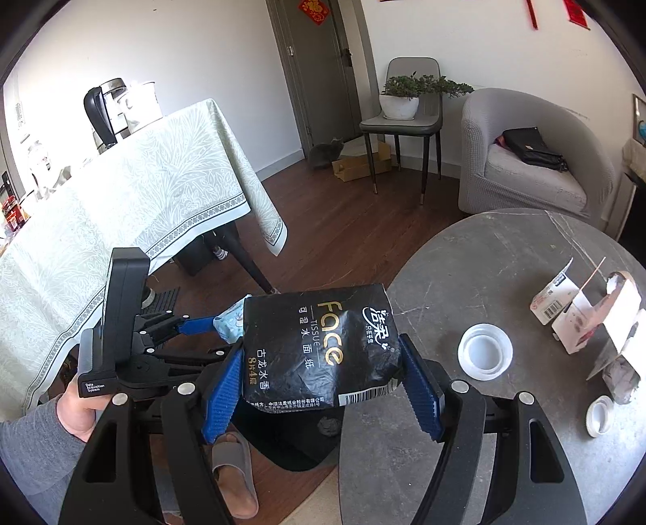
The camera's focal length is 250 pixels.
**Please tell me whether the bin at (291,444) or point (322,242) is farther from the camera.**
point (322,242)

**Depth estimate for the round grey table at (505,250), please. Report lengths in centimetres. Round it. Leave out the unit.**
20

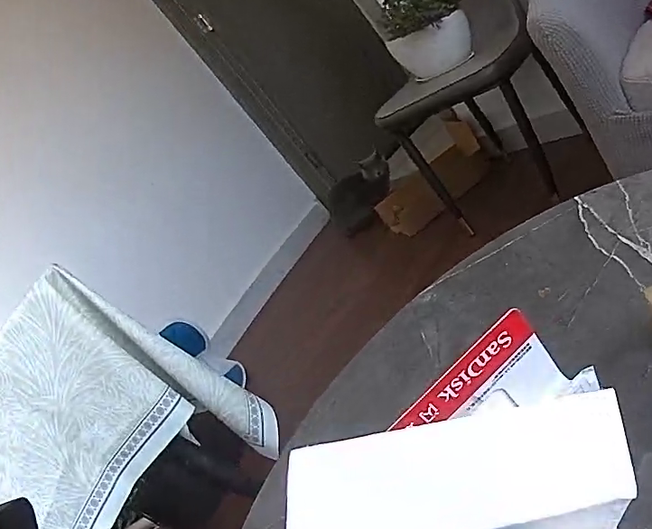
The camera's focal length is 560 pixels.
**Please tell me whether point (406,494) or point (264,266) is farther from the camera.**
point (264,266)

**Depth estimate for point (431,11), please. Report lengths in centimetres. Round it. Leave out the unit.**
118

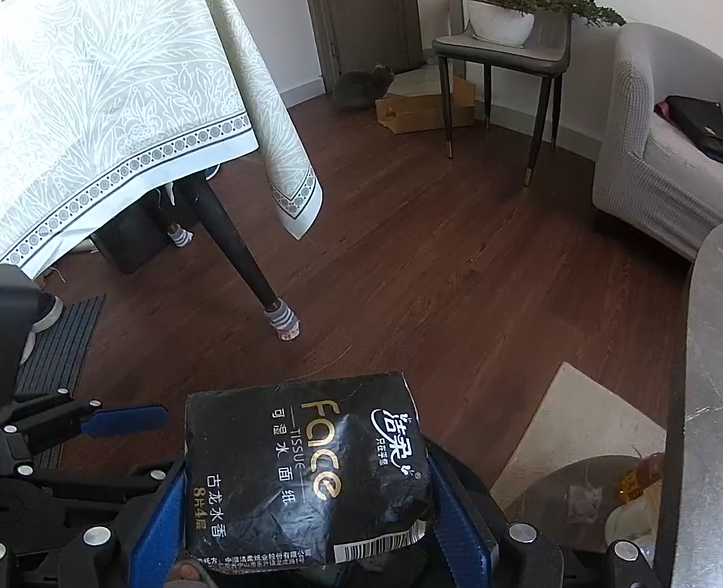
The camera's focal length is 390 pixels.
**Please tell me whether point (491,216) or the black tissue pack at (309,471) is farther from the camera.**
point (491,216)

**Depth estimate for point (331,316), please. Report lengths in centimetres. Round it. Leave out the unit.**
82

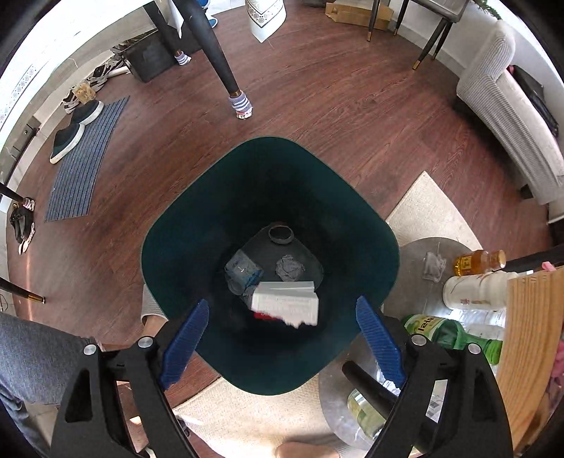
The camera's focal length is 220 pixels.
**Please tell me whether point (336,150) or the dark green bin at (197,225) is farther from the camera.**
point (336,150)

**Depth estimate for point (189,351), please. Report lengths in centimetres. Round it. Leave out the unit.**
8

